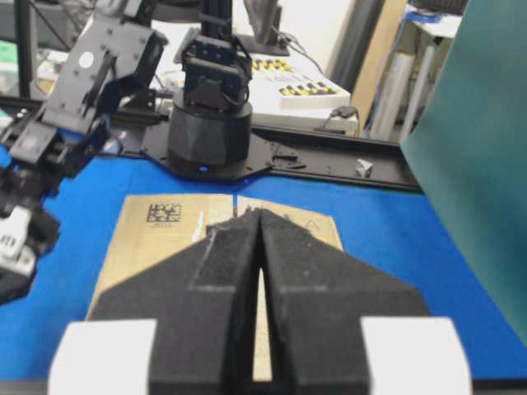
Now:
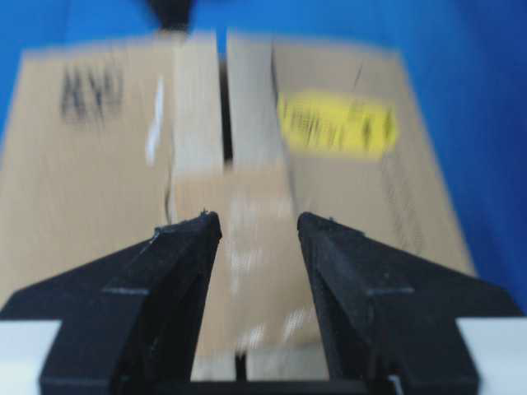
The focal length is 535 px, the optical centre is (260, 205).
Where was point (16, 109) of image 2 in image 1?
[122, 216]
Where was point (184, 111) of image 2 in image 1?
[213, 225]
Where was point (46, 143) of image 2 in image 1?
[139, 232]
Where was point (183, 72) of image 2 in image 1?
[214, 208]
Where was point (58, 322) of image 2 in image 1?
on the gripper
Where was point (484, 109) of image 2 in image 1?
[399, 270]
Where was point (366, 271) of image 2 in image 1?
on the gripper
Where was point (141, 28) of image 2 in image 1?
hidden
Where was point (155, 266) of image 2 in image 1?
on the gripper
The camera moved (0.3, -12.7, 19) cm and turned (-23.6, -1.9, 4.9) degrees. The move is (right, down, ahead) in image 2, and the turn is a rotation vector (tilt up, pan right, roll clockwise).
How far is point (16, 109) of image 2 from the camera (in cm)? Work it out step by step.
Same point in image 1: (122, 216)
Lens distortion: small
With the camera's turn undone = (122, 216) rotated by (23.6, 1.9, -4.9) degrees = (123, -2)
Disparity in y = -2 - 109 = -111 px
Pixels from centre = -2 - 205 = -207 px
Depth = (focal length · move down - pixels from centre · move ahead) / disparity = (535 · (-12.7) - (-207) · 19) / (-111) = (-6794.5 - (-3933)) / (-111) = -2861.5 / (-111) = 25.8 cm
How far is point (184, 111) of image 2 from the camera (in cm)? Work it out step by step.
Same point in image 1: (213, 225)
Lens distortion: small
With the camera's turn undone = (213, 225) rotated by (23.6, 1.9, -4.9) degrees = (220, -1)
Disparity in y = -1 - 111 = -112 px
Pixels from centre = -1 - 205 = -206 px
Depth = (focal length · move down - pixels from centre · move ahead) / disparity = (535 · (-12.7) - (-206) · 19) / (-112) = (-6794.5 - (-3914)) / (-112) = -2880.5 / (-112) = 25.7 cm
